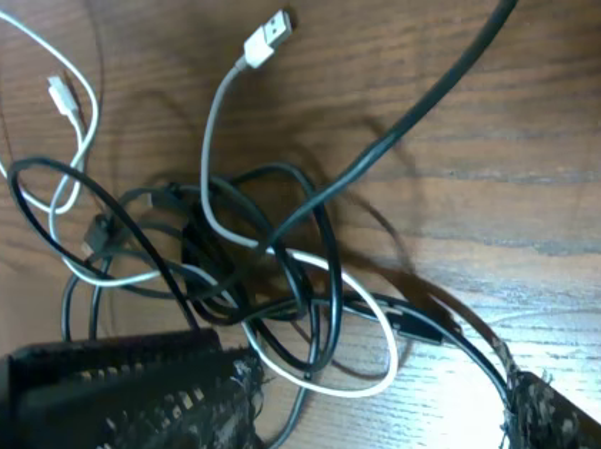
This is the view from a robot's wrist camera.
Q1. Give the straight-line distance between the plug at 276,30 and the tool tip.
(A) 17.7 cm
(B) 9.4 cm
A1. A

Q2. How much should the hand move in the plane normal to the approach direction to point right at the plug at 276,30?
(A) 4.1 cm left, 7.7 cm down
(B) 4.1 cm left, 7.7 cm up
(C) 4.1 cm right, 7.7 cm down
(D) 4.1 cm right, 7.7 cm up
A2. B

